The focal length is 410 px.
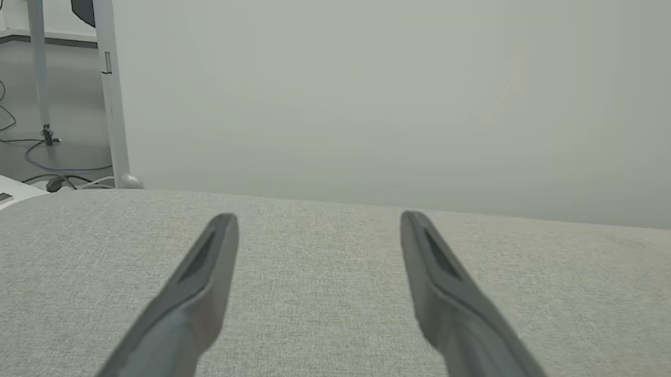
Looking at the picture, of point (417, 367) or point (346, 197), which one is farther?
point (346, 197)

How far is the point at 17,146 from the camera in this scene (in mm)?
1207

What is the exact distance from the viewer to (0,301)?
0.26 metres

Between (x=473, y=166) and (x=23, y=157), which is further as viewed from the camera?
(x=23, y=157)

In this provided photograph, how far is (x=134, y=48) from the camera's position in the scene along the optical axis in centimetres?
49.9

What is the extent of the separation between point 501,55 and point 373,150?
0.21 metres

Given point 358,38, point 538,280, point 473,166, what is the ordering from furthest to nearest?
point 473,166 → point 358,38 → point 538,280

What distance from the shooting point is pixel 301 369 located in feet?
0.80

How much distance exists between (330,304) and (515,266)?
189mm

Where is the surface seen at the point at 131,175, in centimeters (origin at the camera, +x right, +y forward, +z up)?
(-30.5, 59.0, 2.1)

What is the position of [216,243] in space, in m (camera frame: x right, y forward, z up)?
(-0.028, 0.093, -0.013)

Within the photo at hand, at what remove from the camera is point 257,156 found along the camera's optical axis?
0.59 meters

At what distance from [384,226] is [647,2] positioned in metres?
0.48

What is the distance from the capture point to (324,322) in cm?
28.0

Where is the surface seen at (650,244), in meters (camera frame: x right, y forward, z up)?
(0.346, 0.465, -0.062)

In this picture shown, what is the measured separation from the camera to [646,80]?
605 mm

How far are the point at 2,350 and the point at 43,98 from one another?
1.33 m

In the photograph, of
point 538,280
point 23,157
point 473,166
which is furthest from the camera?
point 23,157

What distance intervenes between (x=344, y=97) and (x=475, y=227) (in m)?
0.25

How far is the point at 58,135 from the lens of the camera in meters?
1.32

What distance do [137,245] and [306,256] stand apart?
143 mm

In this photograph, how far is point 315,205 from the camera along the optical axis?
430mm
